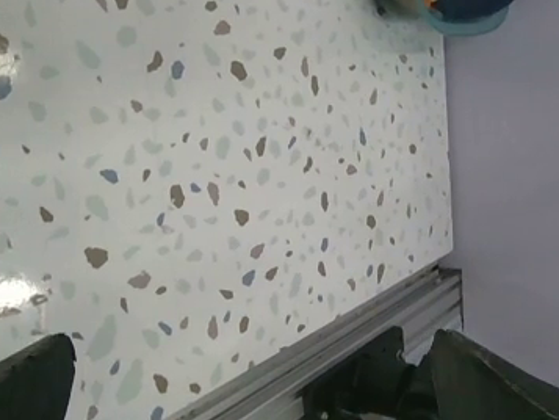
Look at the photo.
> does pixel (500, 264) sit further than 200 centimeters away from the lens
No.
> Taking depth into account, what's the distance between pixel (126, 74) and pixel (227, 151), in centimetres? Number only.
11.7
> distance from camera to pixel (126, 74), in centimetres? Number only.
45.0
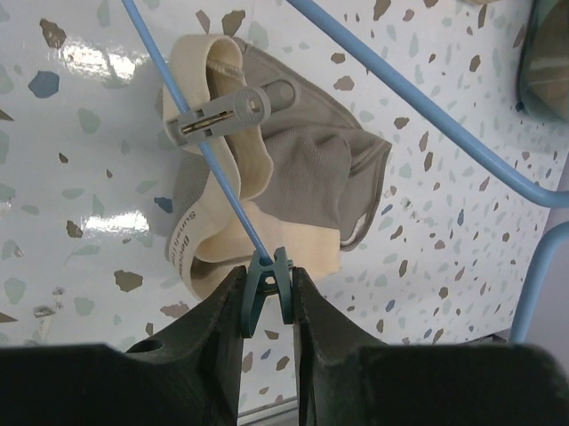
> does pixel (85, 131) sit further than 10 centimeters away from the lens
Yes.
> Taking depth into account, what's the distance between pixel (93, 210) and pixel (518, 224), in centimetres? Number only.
53.7
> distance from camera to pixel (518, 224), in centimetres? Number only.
49.9
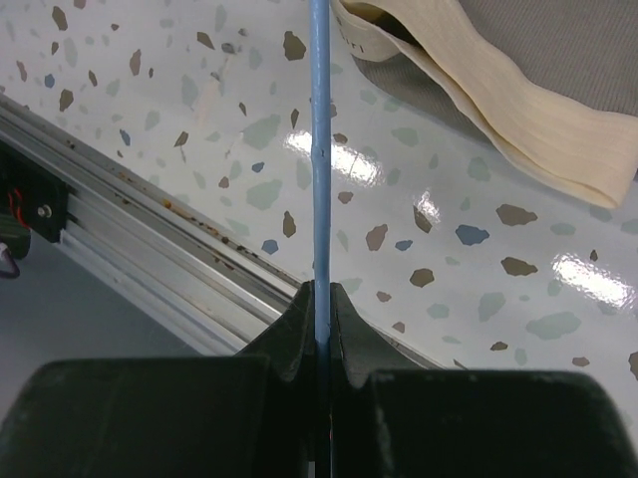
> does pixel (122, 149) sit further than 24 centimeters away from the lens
Yes.
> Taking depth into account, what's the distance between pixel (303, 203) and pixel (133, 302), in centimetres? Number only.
22.5
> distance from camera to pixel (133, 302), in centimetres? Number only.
38.8
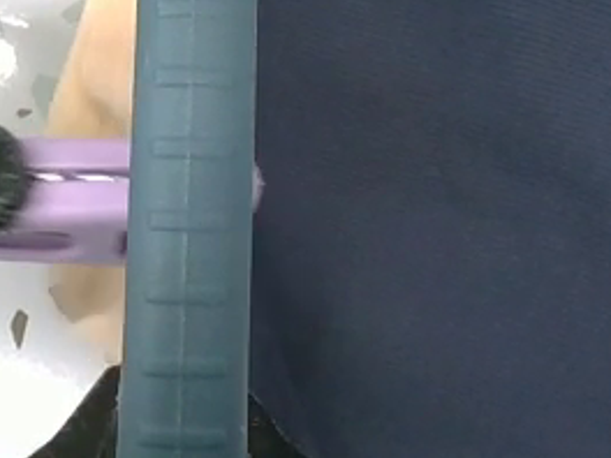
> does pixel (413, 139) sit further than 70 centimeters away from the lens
No.
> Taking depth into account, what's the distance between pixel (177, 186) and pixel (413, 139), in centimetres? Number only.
21.1
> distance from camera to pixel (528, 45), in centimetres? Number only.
27.8
